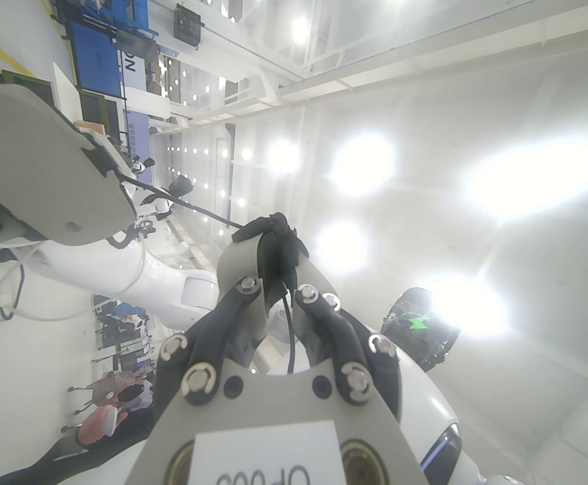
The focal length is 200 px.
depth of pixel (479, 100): 9.8 feet
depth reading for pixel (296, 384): 0.2 feet
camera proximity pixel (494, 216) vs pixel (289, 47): pixel (494, 216)
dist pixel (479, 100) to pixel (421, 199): 5.0 feet
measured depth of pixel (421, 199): 11.8 feet
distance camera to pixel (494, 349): 9.9 feet
